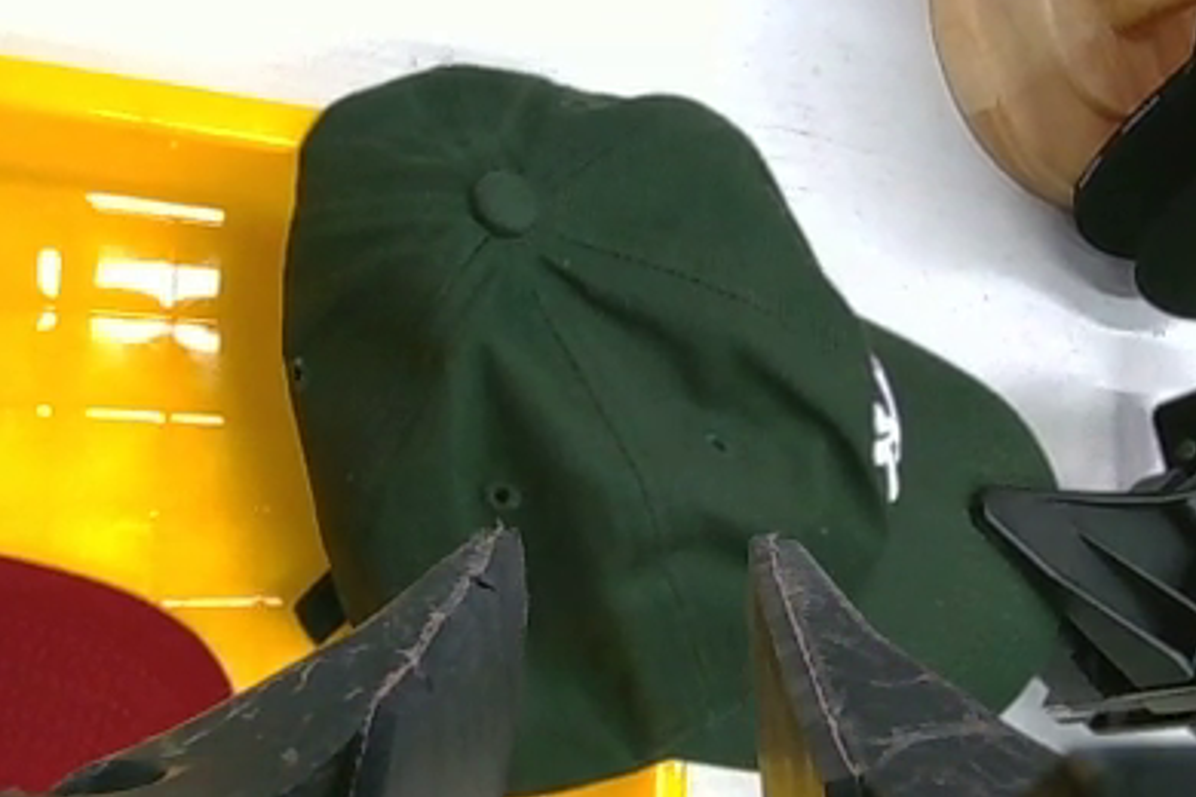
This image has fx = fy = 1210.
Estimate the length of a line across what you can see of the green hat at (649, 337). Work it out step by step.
Real span ≈ 16.7 cm
Endpoints: (599, 97), (739, 763)
Span in the image = √((739 − 599)² + (763 − 97)²) = 681 px
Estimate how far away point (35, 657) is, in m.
0.291
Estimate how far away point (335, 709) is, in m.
0.089
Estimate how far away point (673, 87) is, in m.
0.397
